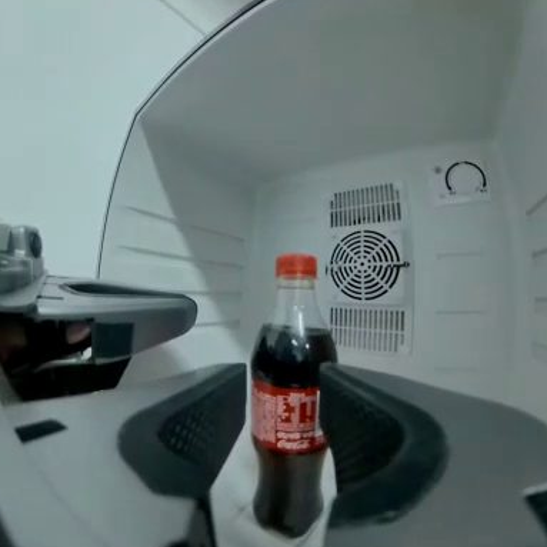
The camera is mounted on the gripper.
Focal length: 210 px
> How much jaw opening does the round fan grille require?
8.2 cm.
